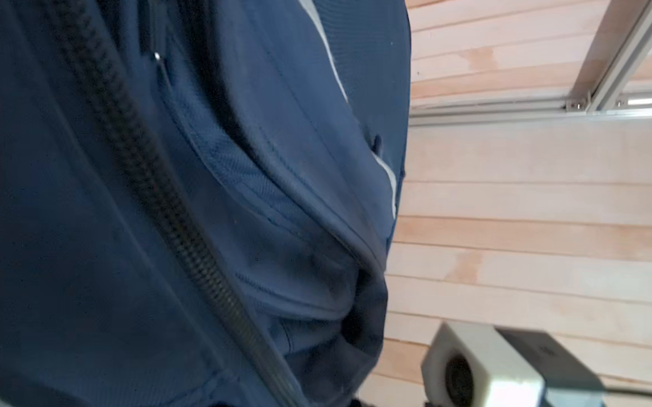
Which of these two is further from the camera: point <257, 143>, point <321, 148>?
That's point <321, 148>.

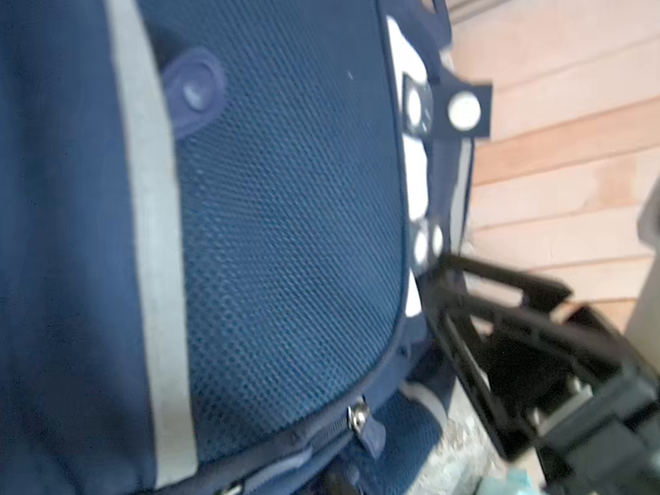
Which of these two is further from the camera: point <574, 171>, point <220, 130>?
That's point <574, 171>.

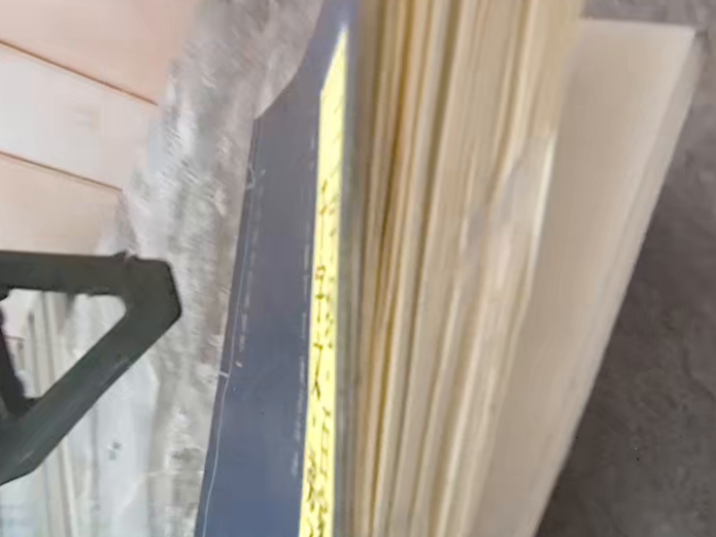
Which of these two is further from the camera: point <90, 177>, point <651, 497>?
That's point <90, 177>.

